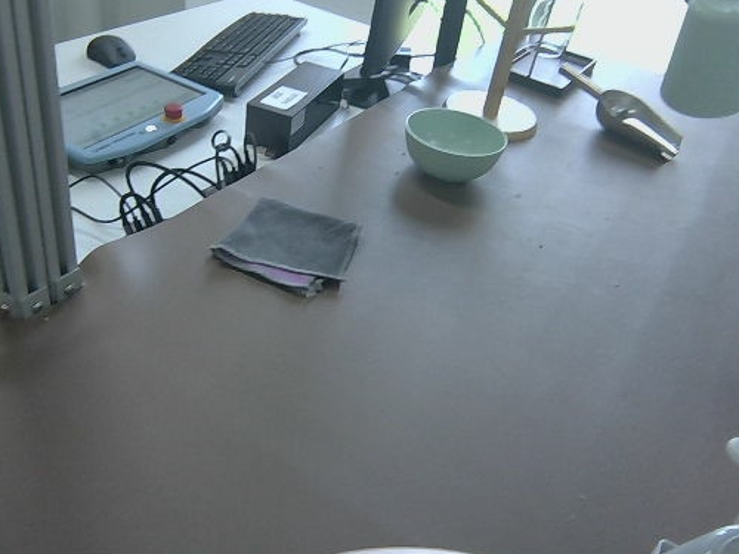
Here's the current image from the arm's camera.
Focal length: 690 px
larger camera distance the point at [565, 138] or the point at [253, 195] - The point at [565, 138].
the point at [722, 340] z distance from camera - 70.5 cm.
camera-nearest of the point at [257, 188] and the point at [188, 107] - The point at [257, 188].
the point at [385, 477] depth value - 51.2 cm.
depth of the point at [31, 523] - 44.3 cm.
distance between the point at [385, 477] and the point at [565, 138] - 71.5 cm.
